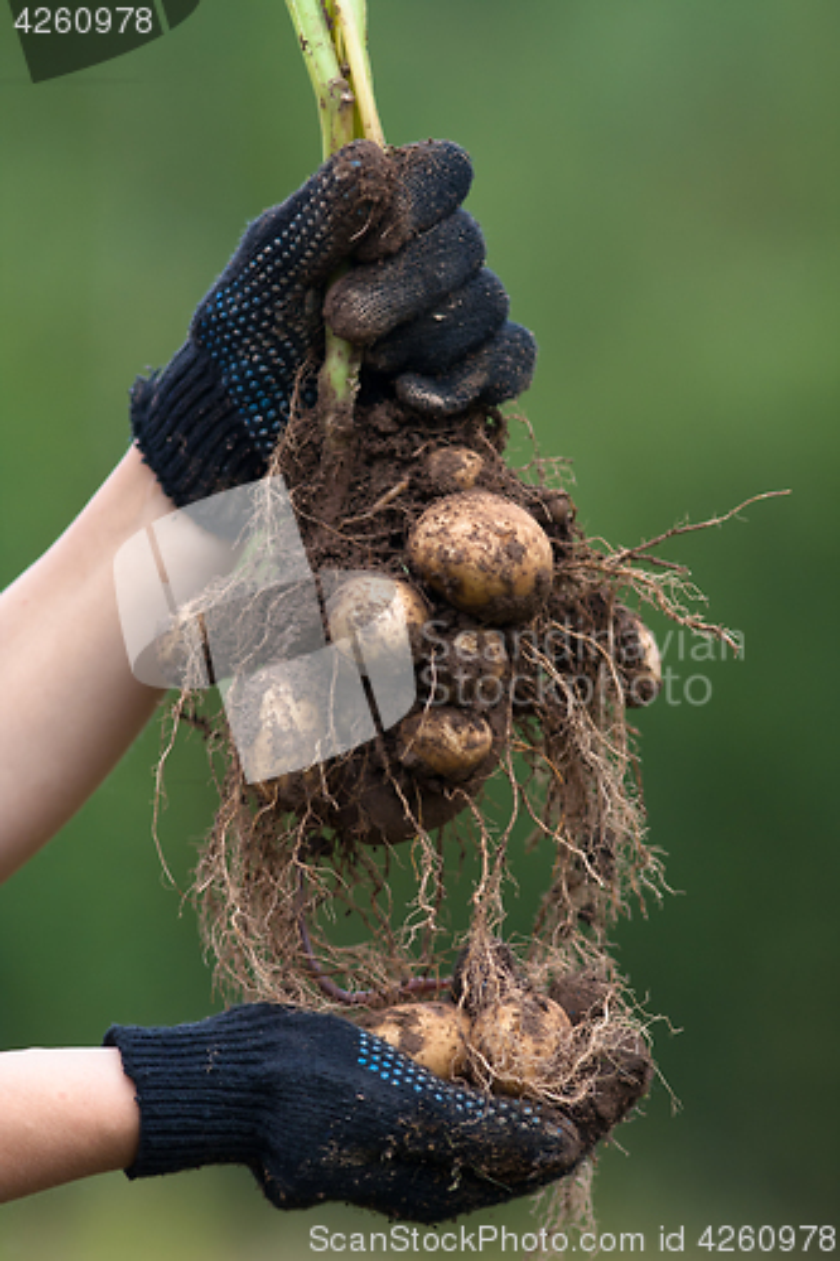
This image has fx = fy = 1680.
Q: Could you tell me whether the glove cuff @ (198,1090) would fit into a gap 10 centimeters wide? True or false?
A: True.
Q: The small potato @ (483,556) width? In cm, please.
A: 5.2 centimeters.
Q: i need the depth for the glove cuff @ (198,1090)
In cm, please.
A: 69.8 centimeters.
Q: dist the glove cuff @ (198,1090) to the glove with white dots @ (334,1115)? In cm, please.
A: 5.7 centimeters.
